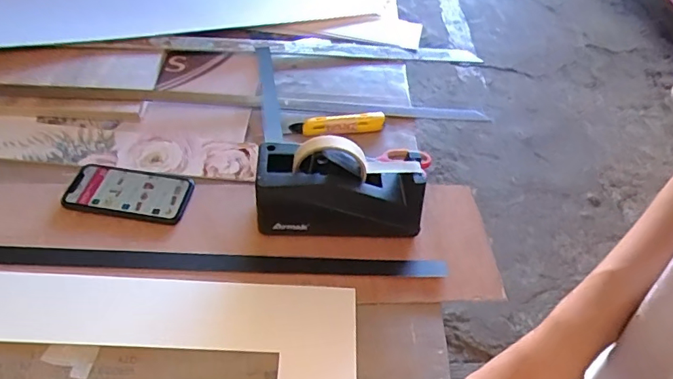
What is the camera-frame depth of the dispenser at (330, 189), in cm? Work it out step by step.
Edges: (255, 188), (425, 192)
Physical size parallel to the image plane ≈ 20.6 cm
Apparent size = sqrt((425 - 255)^2 + (192 - 188)^2) = 170 px
Focal length ≈ 500 px
Depth = focal length * physical size / apparent size = 500 * 20.6 / 170 = 60.6 cm
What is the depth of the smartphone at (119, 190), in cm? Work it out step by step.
Edges: (70, 184), (188, 202)
Physical size parallel to the image plane ≈ 15.4 cm
Apparent size = sqrt((188 - 70)^2 + (202 - 184)^2) = 119 px
Depth = focal length * physical size / apparent size = 500 * 15.4 / 119 = 64.7 cm
